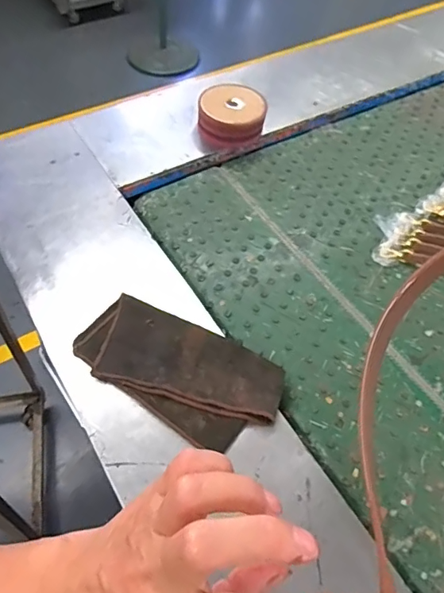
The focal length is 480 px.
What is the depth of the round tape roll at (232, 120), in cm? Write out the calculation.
Endpoints: (197, 113), (267, 113)
Real span ~ 12.8 cm
Span in pixels = 267 - 197 = 70 px
Distance = focal length * real span / span in pixels = 480 * 12.8 / 70 = 87.8 cm
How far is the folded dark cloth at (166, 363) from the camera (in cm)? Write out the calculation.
Endpoints: (93, 321), (271, 424)
Real span ~ 25.9 cm
Span in pixels = sqrt((271 - 93)**2 + (424 - 321)**2) = 206 px
Distance = focal length * real span / span in pixels = 480 * 25.9 / 206 = 60.3 cm
